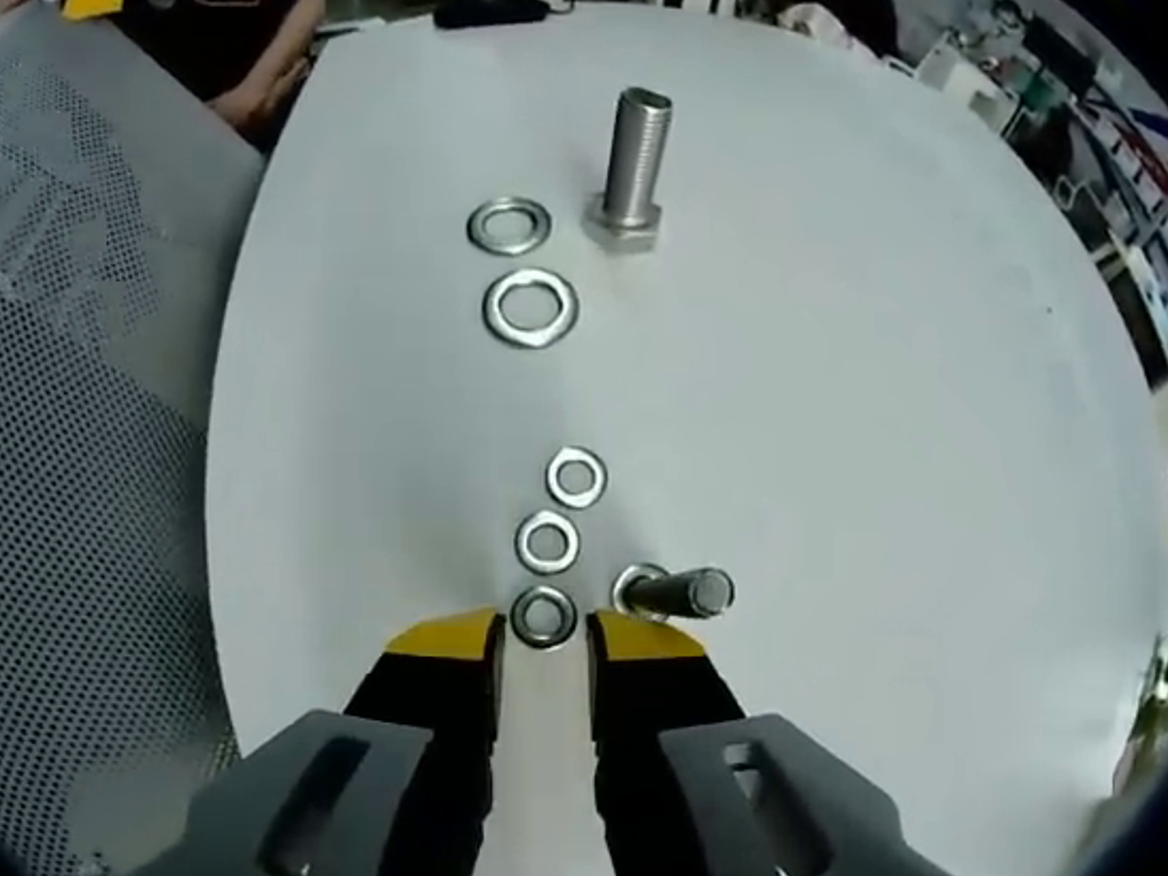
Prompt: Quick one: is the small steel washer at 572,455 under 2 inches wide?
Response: Yes

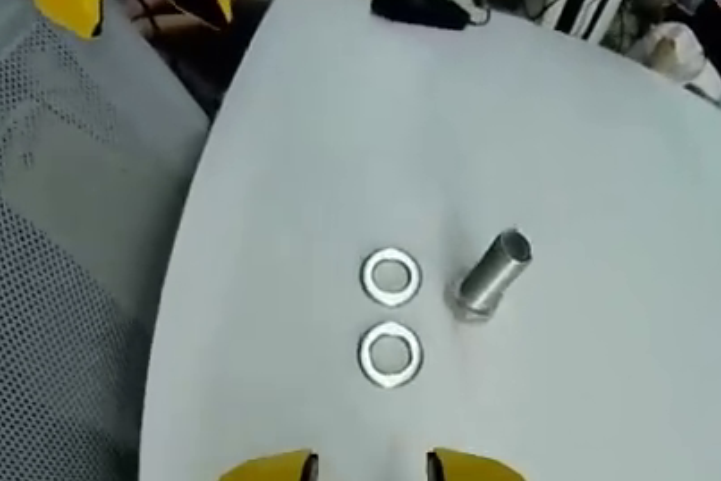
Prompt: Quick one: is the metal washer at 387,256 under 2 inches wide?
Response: Yes

